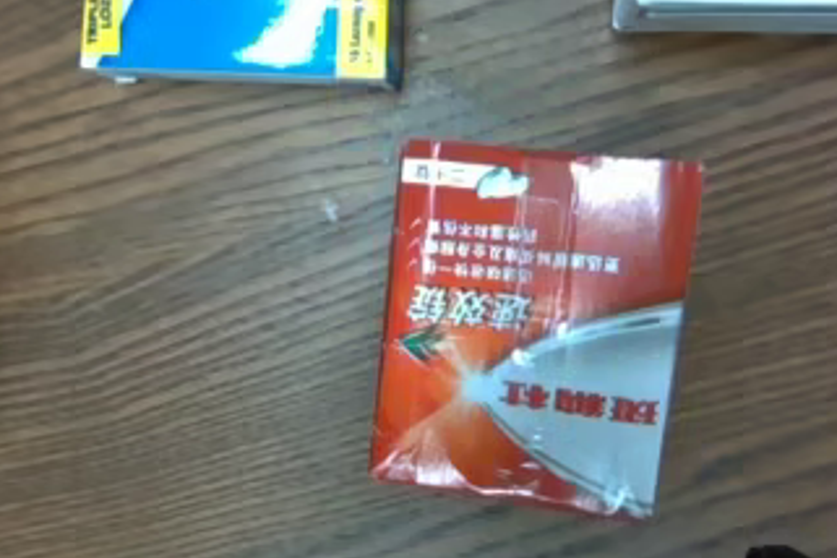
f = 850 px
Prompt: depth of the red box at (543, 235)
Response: The camera is 20.1 centimetres from the red box at (543, 235).

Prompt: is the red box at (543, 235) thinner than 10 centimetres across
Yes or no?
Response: yes

